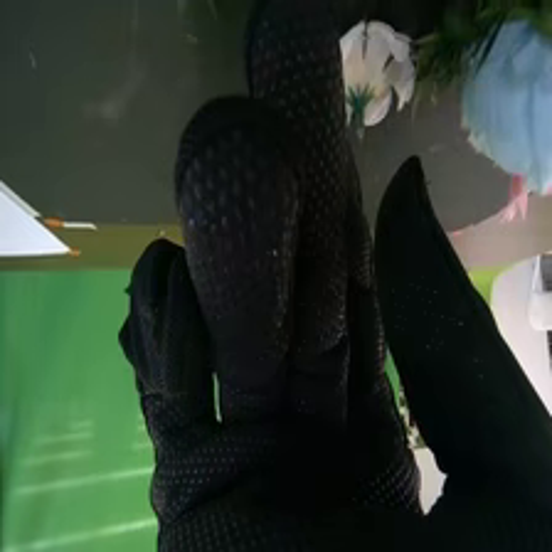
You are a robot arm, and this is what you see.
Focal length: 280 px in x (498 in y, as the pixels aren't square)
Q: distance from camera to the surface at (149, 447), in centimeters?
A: Roughly 110.8 cm.
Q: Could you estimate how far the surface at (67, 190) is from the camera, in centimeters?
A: Roughly 19.6 cm.
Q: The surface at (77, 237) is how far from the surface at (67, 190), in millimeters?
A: Roughly 82 mm.
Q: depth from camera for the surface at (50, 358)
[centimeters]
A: Roughly 104.5 cm.
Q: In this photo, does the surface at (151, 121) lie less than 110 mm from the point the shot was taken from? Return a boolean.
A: False
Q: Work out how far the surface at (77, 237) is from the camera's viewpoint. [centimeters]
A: Roughly 26.4 cm.
